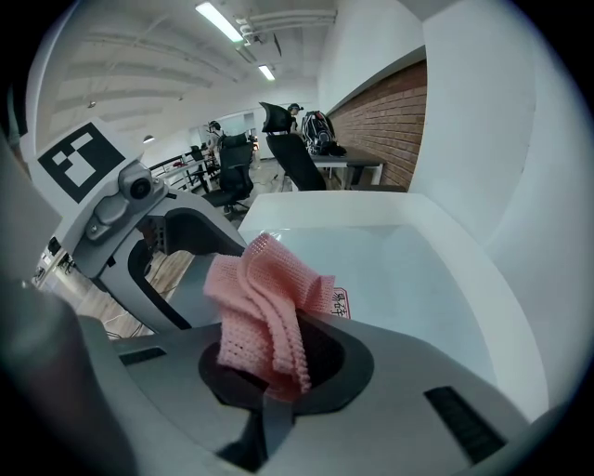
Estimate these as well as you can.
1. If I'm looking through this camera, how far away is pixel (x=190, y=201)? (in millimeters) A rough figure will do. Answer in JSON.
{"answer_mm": 121}
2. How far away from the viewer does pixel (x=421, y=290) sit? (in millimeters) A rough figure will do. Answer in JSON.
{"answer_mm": 109}
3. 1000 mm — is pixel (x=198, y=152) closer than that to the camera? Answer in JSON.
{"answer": false}
